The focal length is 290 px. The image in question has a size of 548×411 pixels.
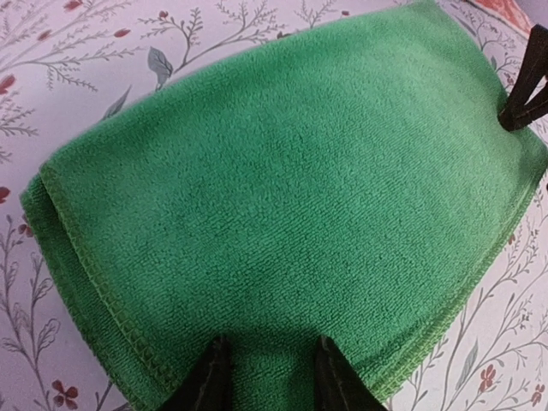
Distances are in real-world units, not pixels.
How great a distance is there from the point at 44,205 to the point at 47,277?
0.03 m

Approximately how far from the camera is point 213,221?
99 millimetres

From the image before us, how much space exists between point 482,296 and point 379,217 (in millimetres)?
87

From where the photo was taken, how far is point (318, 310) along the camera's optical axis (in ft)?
0.31

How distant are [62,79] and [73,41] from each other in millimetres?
31

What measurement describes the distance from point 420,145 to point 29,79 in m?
0.21

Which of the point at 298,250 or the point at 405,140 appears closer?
the point at 298,250

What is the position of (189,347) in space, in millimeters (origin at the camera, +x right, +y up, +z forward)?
(-27, -47, 85)

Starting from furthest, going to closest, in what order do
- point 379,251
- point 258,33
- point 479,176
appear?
1. point 258,33
2. point 479,176
3. point 379,251

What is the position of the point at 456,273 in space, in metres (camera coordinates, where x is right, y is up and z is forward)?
(0.081, -0.031, 0.107)

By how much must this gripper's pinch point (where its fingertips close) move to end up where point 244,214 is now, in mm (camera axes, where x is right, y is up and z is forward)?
(-10, 47, 7)

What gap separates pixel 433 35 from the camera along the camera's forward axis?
156mm

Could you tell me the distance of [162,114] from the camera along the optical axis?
0.11 m

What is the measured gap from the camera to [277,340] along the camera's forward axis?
90 millimetres

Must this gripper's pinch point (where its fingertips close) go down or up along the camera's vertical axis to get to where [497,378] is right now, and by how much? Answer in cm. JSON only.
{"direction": "down", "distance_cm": 5.0}

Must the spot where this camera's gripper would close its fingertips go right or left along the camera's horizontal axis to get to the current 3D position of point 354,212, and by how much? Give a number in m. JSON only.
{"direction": "right", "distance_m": 0.031}

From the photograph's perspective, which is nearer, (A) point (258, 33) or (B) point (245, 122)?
(B) point (245, 122)

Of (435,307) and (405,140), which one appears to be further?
(405,140)

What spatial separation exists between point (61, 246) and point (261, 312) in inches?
2.98

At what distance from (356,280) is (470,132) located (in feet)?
0.36

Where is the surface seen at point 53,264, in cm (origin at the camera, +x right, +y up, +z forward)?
(-8.0, -2.3, 8.5)

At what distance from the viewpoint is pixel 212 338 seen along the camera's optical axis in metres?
0.09

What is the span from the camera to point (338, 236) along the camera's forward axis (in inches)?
4.09

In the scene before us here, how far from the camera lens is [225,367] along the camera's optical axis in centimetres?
8.2

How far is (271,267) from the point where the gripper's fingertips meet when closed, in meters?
0.03

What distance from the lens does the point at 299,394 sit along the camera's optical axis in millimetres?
85

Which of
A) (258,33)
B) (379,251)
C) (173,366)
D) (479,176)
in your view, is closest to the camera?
(173,366)
